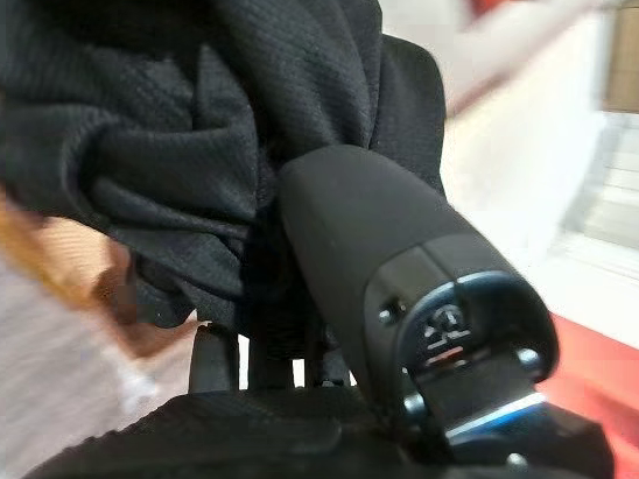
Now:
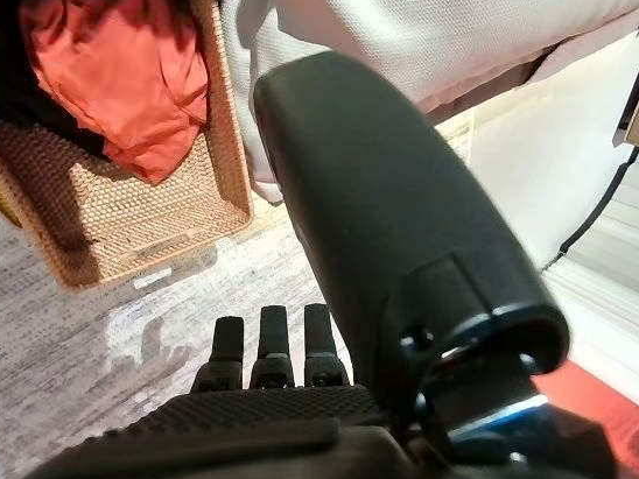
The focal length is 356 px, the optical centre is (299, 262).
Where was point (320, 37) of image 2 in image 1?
hidden
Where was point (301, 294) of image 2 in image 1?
hidden
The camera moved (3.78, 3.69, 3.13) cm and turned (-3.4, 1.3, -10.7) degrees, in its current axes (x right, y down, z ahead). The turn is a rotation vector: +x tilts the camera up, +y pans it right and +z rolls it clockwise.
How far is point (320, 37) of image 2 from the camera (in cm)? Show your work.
Match in image 1: hidden, so can't triangulate
Depth ≈ 36.1 cm
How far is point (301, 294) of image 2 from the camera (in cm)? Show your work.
Match in image 1: hidden, so can't triangulate
Depth ≈ 110.3 cm
